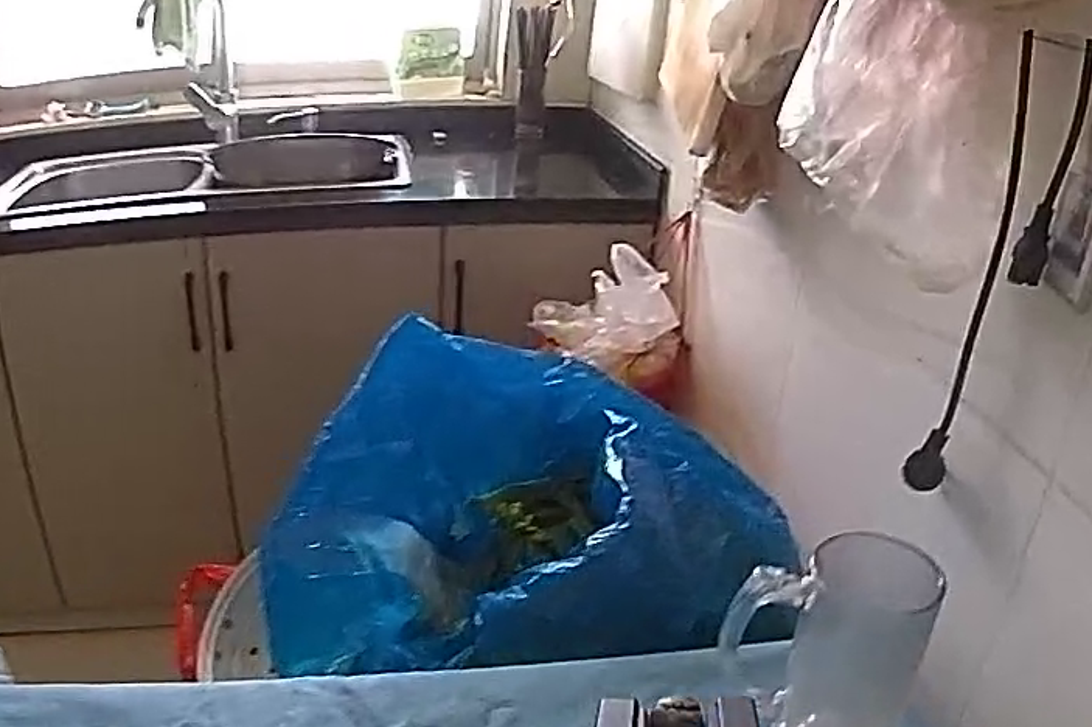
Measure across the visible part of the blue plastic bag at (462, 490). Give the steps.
Real size ≈ 41.3 cm
Edge pixels: (284, 500), (746, 476)
Size in the image = √((746 − 284)² + (500 − 476)²) = 463 px
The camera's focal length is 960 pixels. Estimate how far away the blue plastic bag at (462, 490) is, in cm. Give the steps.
Depth = focal length × real size / size in the image = 960 × 41.3 / 463 = 85.6 cm
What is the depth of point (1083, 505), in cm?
62.5
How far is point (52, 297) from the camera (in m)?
1.222
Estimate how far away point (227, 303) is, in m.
1.328
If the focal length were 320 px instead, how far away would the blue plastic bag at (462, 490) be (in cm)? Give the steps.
Depth = focal length × real size / size in the image = 320 × 41.3 / 463 = 28.5 cm
